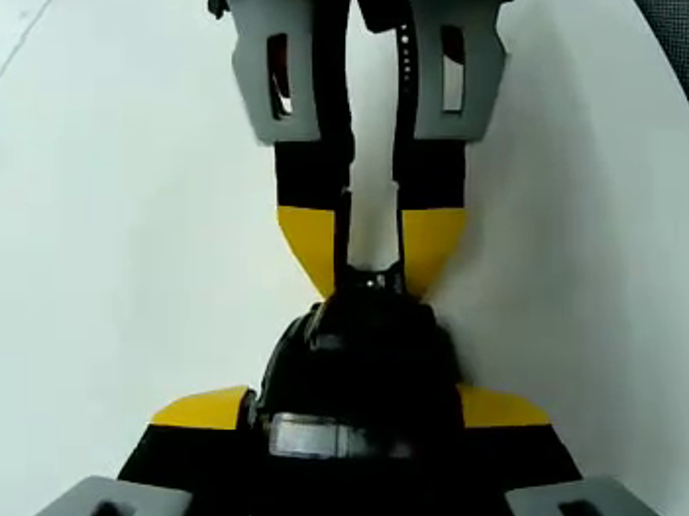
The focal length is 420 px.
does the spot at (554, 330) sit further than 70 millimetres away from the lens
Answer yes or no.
Yes.

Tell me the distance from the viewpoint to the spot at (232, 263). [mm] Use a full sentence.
Measured from the camera, the spot at (232, 263) is 187 millimetres away.

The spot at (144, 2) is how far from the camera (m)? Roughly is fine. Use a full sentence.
In this image, the depth of the spot at (144, 2) is roughly 0.28 metres.

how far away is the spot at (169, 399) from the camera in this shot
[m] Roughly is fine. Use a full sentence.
The spot at (169, 399) lies at roughly 0.17 metres from the camera.

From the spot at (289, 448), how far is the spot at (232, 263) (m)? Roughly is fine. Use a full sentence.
The Euclidean distance from the spot at (289, 448) to the spot at (232, 263) measures 0.12 metres.

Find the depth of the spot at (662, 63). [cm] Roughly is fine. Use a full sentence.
The spot at (662, 63) has a depth from the camera of 20 centimetres.

